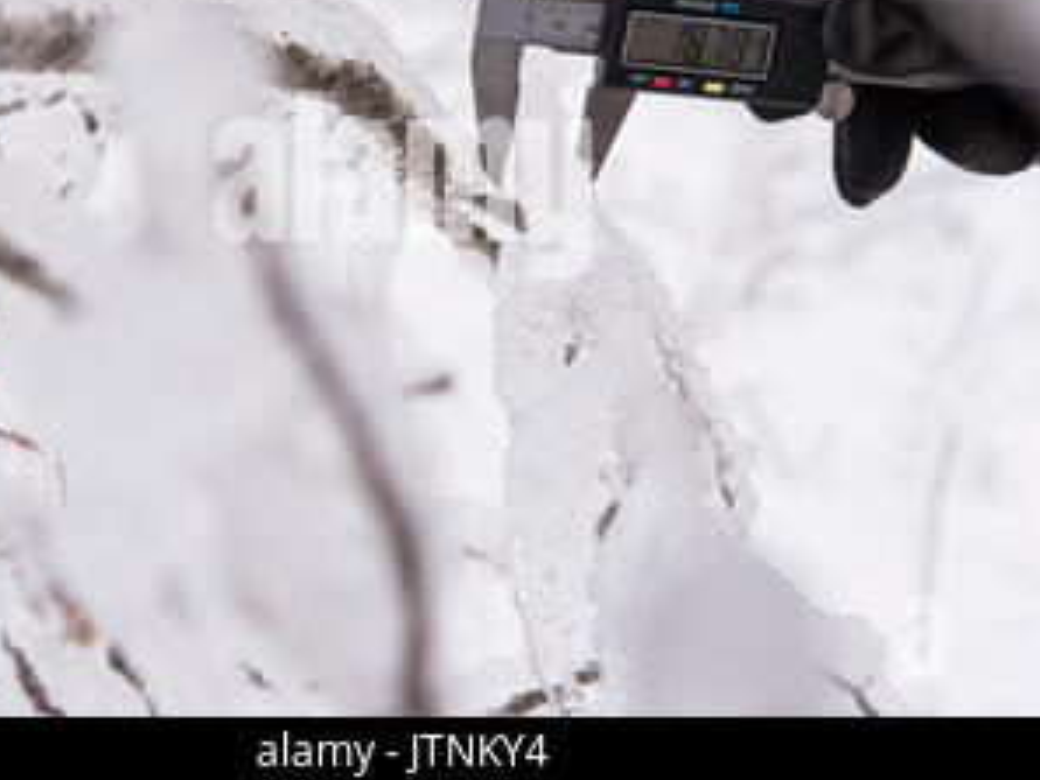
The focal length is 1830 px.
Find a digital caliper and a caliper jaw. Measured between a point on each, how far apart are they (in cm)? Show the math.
Digital caliper: pixel (660, 40), depth ≈ 52.2 cm
Caliper jaw: pixel (558, 36), depth ≈ 52.1 cm
Offset in the image plane ≈ 2.9 cm
Depth offset = 52.2 - 52.1 = 0.1 cm
Distance = sqrt(offset in the image plane^2 + depth offset^2) = sqrt(2.9^2 + 0.1^2) = 2.9 cm
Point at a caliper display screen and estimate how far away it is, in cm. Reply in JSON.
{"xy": [698, 43], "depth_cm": 52.9}
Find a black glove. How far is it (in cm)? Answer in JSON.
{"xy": [978, 36], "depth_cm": 49.7}
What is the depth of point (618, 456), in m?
0.416
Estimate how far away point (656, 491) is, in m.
0.410
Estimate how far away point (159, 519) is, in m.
0.295
